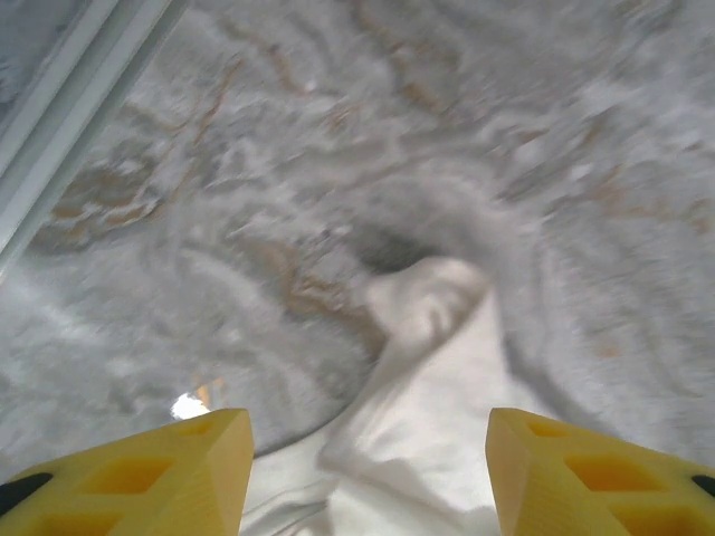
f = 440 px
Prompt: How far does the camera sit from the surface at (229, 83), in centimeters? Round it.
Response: 19 centimeters

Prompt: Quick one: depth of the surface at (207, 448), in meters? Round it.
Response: 0.07 meters

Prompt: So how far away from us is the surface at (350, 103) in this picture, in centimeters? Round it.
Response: 19 centimeters

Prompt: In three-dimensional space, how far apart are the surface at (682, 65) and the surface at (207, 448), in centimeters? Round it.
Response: 24 centimeters

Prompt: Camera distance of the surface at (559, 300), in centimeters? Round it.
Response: 20 centimeters

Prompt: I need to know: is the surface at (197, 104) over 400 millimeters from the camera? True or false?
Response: false

